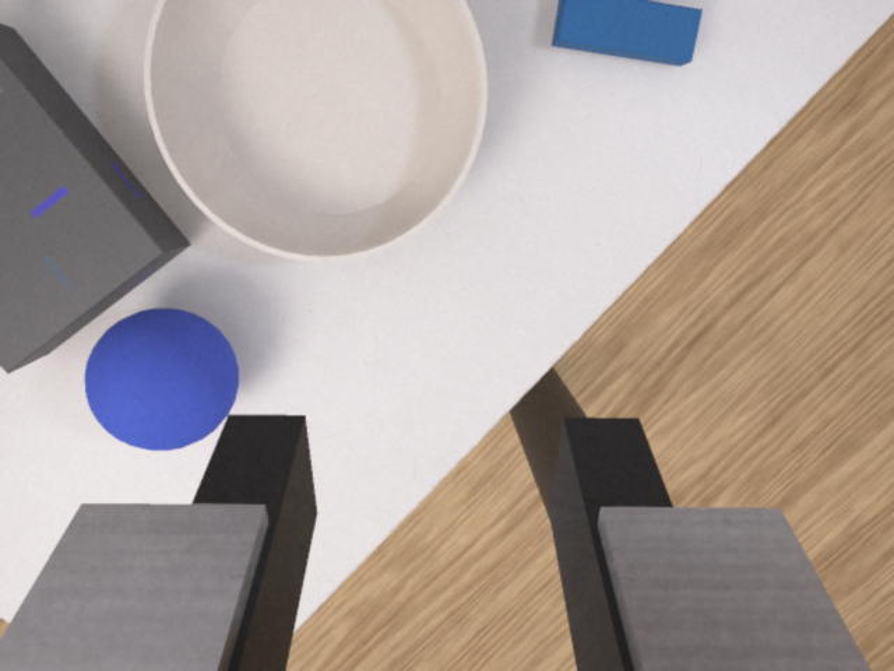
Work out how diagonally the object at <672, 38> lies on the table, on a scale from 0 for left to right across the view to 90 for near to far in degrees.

8

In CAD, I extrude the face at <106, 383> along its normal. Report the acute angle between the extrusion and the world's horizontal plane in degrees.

63

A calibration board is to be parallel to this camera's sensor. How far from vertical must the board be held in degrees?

76

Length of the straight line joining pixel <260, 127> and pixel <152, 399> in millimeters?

132

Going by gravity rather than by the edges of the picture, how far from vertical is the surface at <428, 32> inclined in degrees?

46

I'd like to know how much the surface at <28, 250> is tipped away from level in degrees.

0

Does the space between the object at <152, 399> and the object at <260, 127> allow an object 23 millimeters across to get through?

yes

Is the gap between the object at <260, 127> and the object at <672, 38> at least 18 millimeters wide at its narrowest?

yes

